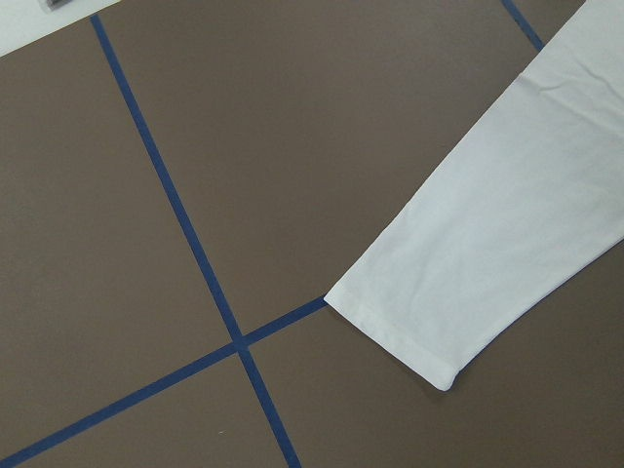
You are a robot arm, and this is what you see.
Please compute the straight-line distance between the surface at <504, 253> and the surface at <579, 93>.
It's about 18.5 centimetres.
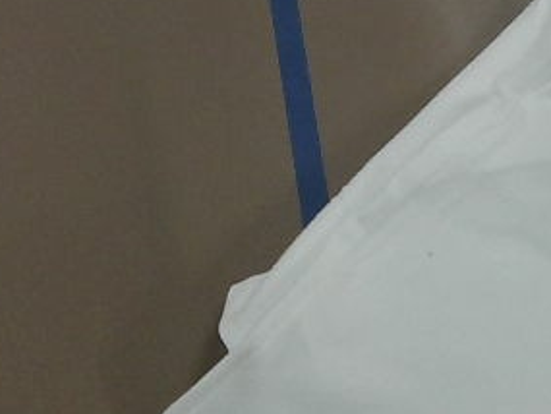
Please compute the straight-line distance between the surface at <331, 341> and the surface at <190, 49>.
It's about 11.3 centimetres.
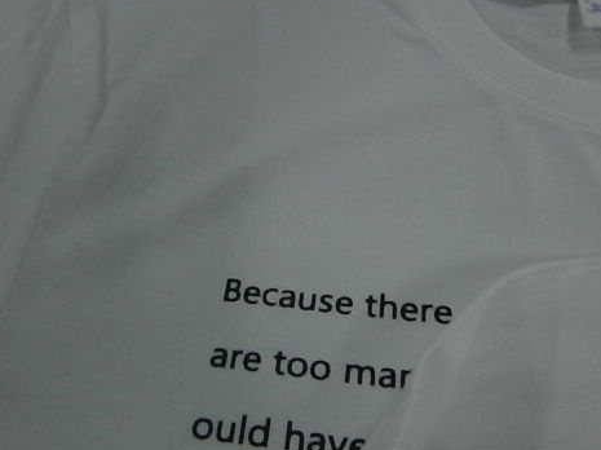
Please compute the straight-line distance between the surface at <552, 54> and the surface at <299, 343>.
It's about 16.0 centimetres.
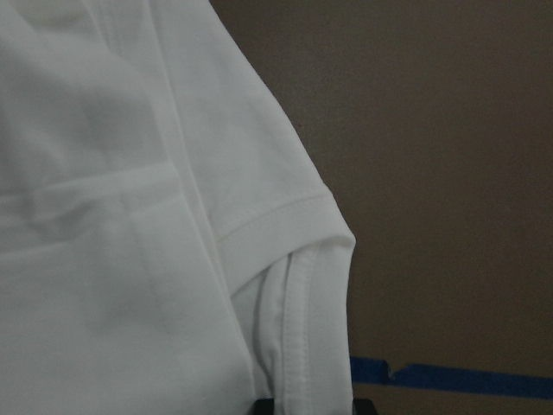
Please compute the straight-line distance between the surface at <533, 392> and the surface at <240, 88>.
It's about 20.1 centimetres.
